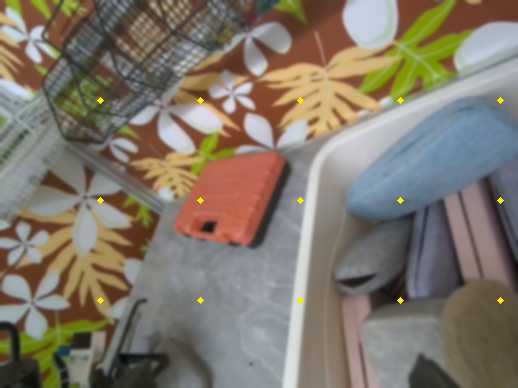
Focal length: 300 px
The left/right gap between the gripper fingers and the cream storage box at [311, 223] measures 3.3 cm to the right.
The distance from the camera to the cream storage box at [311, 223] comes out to 27.5 cm.
